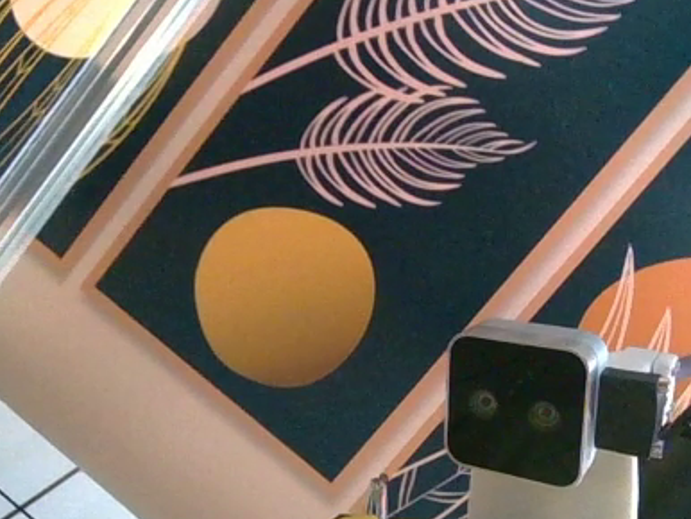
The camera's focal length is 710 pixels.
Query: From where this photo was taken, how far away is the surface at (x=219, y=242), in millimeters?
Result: Somewhere near 700 mm.
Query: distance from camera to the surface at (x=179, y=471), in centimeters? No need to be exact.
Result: Depth: 71 cm.
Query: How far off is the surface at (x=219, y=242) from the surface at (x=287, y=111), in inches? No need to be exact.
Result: About 6 in.
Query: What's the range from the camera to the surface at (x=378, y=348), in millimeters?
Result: I'd say 688 mm.
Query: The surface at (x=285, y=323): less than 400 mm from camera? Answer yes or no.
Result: No.
